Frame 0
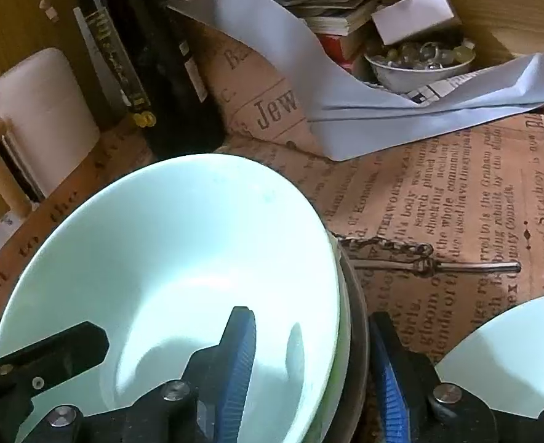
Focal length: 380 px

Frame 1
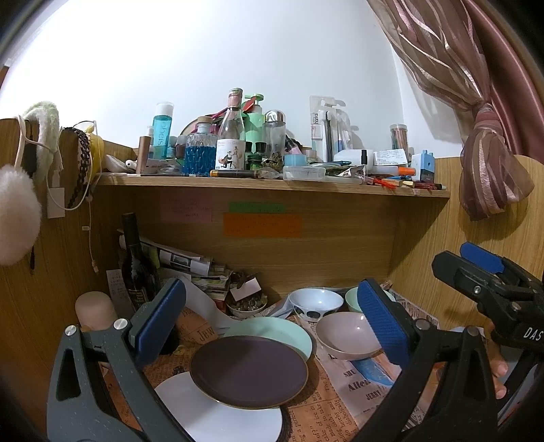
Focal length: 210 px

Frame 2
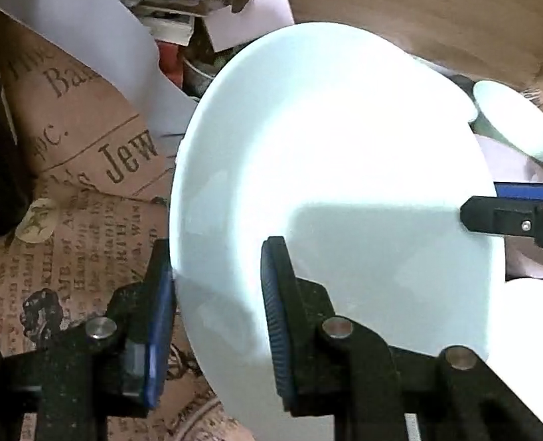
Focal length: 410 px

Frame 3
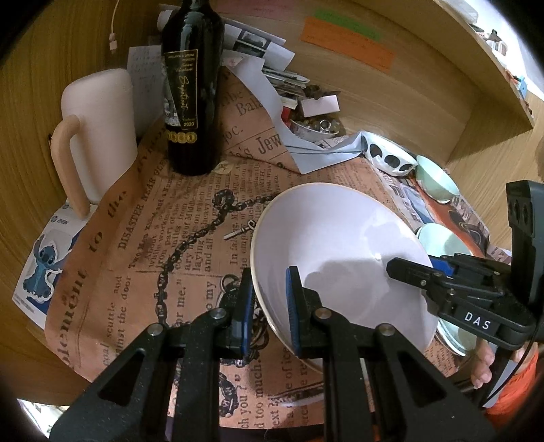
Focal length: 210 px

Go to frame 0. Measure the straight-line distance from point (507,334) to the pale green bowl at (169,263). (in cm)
14.9 cm.

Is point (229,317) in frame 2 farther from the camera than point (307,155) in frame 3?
No.

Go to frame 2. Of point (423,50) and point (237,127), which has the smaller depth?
Point (237,127).

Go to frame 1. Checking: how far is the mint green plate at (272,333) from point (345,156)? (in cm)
43.1 cm.

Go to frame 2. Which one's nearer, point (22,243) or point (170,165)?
Point (22,243).

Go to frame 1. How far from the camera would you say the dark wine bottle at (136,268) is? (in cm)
30.1 cm.

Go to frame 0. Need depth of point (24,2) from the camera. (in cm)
27.0 cm.

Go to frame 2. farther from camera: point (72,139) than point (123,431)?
Yes.

